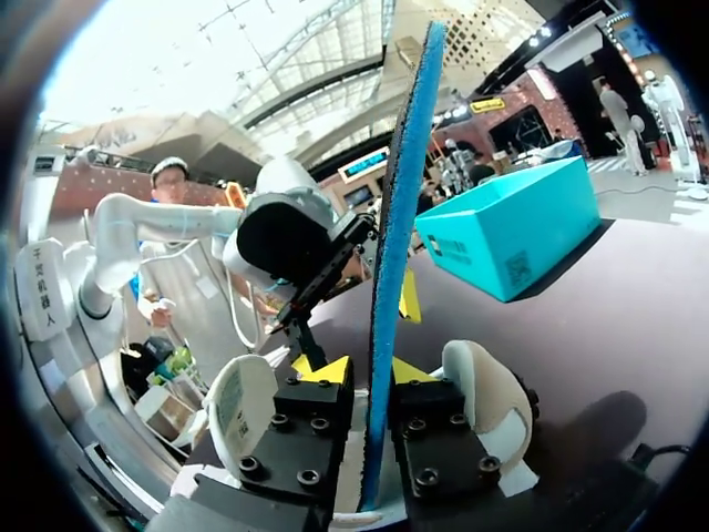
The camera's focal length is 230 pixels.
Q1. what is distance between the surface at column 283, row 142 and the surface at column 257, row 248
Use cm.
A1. They're about 691.6cm apart.

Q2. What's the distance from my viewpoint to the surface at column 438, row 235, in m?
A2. Looks like 0.470m.

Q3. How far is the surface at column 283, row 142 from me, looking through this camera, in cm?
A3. Maybe 555.0cm.

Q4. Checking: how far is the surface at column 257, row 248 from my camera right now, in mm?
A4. It's roughly 186mm from the lens.

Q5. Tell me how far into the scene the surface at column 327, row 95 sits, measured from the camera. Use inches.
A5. Close to 191.8in.

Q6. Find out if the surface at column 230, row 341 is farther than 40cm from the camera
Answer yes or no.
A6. Yes.

